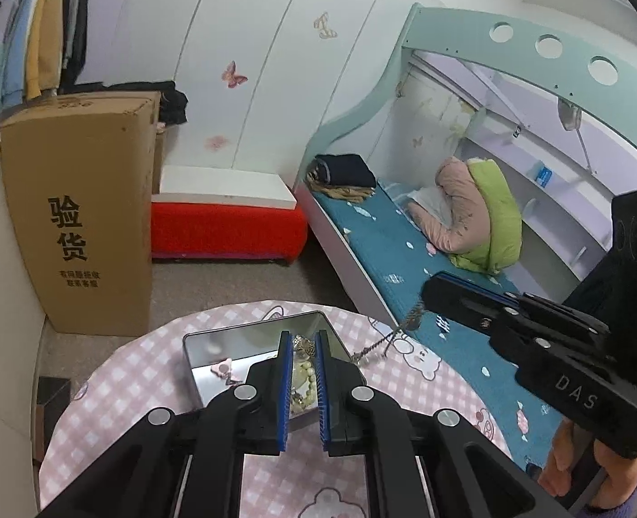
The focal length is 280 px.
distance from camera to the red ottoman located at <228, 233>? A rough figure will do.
124 centimeters.
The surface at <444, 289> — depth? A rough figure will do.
13 centimeters.
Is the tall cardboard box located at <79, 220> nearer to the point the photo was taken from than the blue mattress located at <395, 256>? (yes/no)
Yes.
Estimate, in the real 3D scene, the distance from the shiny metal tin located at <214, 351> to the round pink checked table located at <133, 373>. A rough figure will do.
9 centimeters.
